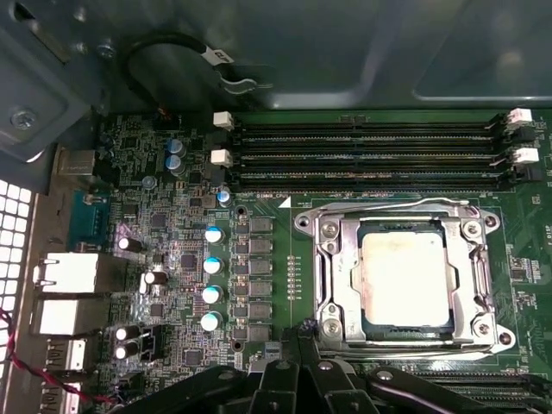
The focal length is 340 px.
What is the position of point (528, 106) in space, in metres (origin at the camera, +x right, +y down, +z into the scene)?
(0.139, -0.058, 0.185)

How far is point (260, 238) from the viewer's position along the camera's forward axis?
0.569ft

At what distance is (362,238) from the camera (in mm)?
168

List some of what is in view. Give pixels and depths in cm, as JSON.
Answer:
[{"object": "cpu", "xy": [405, 279], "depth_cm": 16.1}, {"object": "green motherboard", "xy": [172, 258], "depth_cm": 17.5}]

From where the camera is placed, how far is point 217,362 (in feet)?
0.538

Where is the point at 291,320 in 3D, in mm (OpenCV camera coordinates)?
(8, 53, 167)

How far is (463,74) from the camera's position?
0.527 ft

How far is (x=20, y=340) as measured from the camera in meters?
0.136

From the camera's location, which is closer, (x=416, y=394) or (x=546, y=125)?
(x=416, y=394)

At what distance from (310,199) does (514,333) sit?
11.7 cm

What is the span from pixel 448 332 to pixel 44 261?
0.183 metres

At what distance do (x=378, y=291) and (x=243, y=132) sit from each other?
0.347 ft

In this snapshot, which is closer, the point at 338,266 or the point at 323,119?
the point at 338,266

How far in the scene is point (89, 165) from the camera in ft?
0.527

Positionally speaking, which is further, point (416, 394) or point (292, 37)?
point (292, 37)

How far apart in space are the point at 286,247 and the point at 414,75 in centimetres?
10.4

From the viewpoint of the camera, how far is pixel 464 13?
125mm

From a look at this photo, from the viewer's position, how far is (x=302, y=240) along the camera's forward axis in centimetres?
17.5
